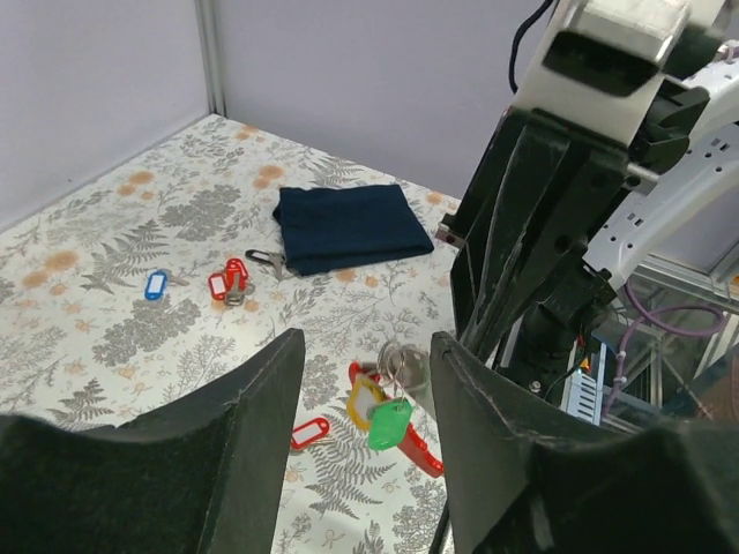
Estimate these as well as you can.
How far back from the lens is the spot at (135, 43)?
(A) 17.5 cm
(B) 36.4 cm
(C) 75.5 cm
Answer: C
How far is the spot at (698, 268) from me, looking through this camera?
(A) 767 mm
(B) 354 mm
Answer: A
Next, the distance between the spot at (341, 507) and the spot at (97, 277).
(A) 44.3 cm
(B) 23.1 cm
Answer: A
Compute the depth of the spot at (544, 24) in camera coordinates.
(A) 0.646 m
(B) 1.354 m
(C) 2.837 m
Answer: A
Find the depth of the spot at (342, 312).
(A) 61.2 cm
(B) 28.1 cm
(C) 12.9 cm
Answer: A
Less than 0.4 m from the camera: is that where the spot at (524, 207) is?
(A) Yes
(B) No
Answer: A
